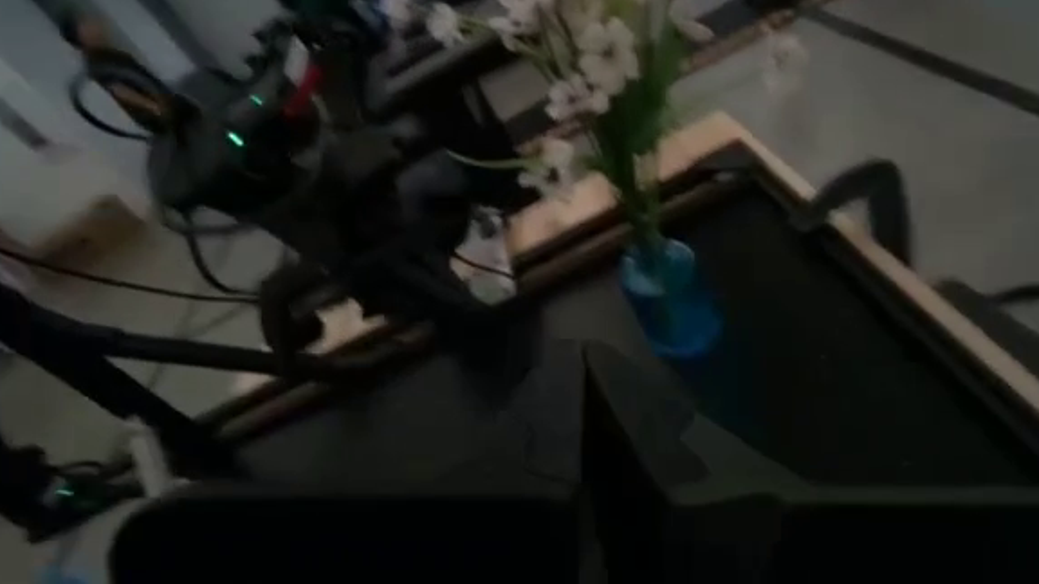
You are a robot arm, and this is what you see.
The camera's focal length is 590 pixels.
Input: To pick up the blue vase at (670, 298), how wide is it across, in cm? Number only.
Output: 6.1
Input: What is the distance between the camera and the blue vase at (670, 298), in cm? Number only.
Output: 46.5
